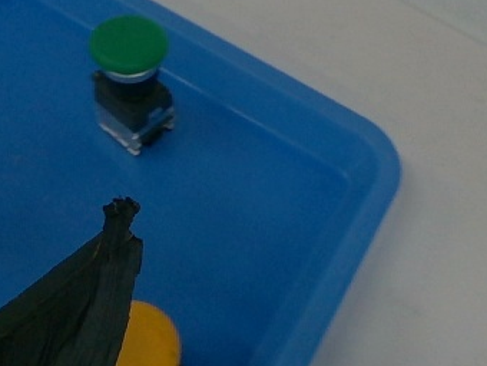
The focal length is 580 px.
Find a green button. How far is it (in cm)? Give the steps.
Pixel: (129, 45)
Edges: (89, 45), (168, 45)
Apparent size = 168 - 89 = 79 px
Real size ≈ 3.6 cm
Distance from the camera = focal length × real size / apparent size = 580 × 3.6 / 79 = 26.4 cm
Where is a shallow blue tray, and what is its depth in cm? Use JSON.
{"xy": [265, 195], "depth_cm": 32.7}
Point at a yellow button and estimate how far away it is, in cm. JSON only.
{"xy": [148, 363], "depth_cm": 19.7}
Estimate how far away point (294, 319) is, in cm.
26.8
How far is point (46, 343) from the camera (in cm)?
7.5
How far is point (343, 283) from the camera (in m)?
0.276
